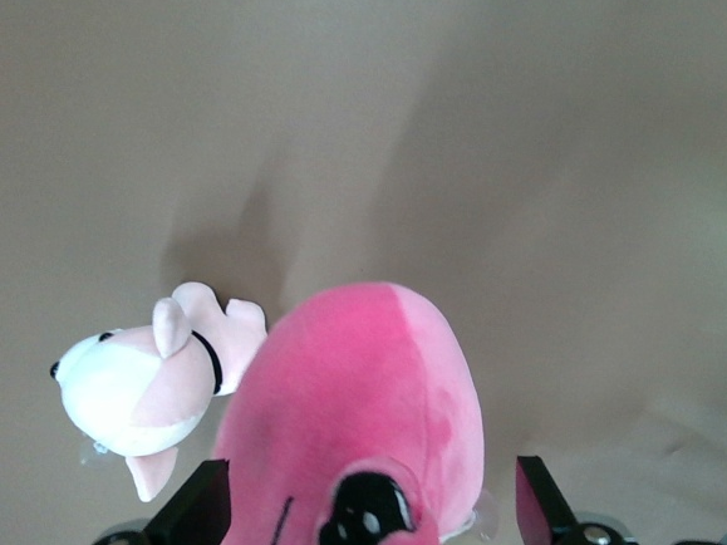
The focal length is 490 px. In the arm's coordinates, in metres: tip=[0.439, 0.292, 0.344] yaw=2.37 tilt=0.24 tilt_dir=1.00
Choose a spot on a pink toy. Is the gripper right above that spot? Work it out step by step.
Pink toy: at (349, 437)
Where the gripper would land: (372, 406)
Offset right in the picture ≈ -0.010 m
Offset up in the picture ≈ -0.007 m
Picture right, in the arm's axes = (cos(yaw), sin(yaw)) = (cos(2.37), sin(2.37)) = (-0.717, 0.697)
Picture up, in the arm's axes = (-sin(yaw), cos(yaw)) = (-0.697, -0.717)
Move = offset right × picture right + offset up × picture up = -0.010 × (-0.717, 0.697) + (-0.007) × (-0.697, -0.717) = (0.012, -0.002) m
New position = tip + move = (0.439, 0.292) + (0.012, -0.002) = (0.451, 0.290) m
Distance to move = √(0.012² + (-0.002)²) = 0.012 m
Lined up (within 0.02 m)? 0.012 < 0.02, so yes
